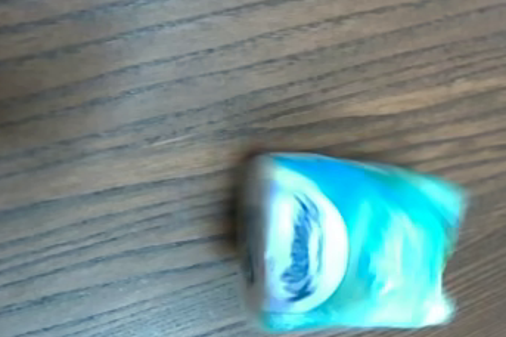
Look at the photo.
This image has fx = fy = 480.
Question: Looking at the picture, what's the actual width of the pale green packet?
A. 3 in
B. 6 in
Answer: A.

